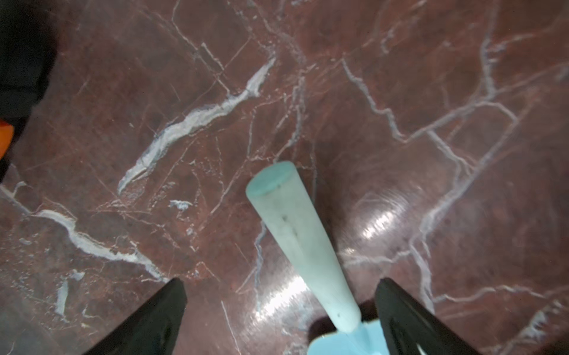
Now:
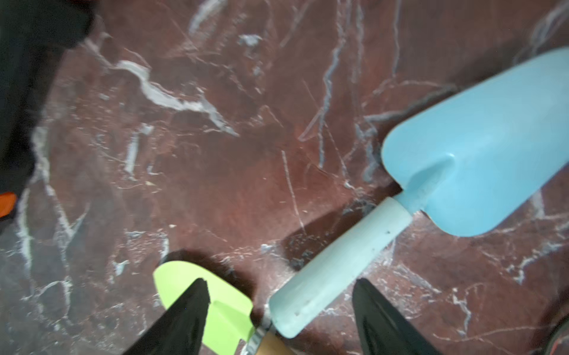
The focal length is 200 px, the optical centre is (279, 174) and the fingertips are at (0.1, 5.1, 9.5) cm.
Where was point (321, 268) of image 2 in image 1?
out of view
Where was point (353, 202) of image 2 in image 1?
[291, 346]
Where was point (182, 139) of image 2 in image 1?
[118, 286]
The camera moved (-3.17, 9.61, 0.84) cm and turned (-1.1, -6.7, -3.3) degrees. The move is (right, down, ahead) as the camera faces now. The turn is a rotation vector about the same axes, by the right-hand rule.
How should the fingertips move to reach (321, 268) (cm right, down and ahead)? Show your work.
In image 1: out of view, so can't triangulate
Depth ≈ 12.3 cm
Right of the camera ≈ 2.6 cm
Down from the camera ≈ 5.4 cm
From the fingertips = (right, down, depth) - fingertips = (2.6, 5.4, 12.3) - (0.1, 5.1, 9.5) = (2.5, 0.3, 2.8) cm
Between the fingers? no
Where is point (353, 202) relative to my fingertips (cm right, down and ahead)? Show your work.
In image 1: (291, 346)
Lens distortion: small
Without the rotation = (291, 346) rotated by (1.1, 6.7, 3.3) degrees = (305, 342)
Shift in y = 342 - 202 = 140 px
Pixels from centre = 342 - 174 = 168 px
Depth = (focal length * move down - pixels from centre * move ahead) / shift = (200 * 9.61 - 168 * 0.84) / 140 = (1922 - 141.12) / 140 = 1780.88 / 140 = 12.7 cm
Right of the camera ≈ 4.7 cm
Down from the camera ≈ 1.6 cm
From the fingertips = (right, down, depth) - fingertips = (4.7, 1.6, 12.7) - (0.1, 5.1, 9.5) = (4.6, -3.5, 3.2) cm
Between the fingers? no
